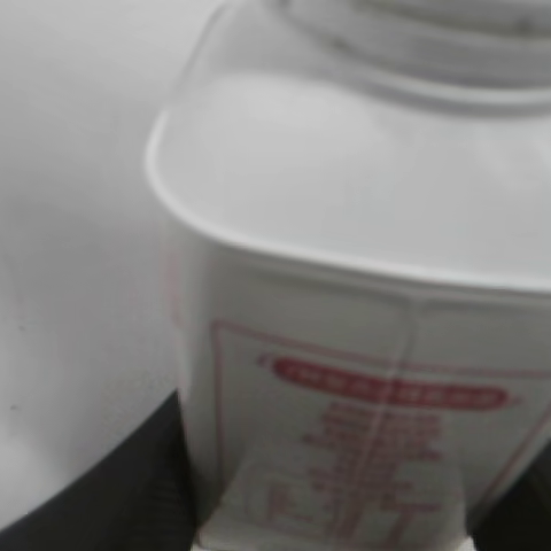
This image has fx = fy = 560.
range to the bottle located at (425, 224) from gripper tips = 7.9 centimeters
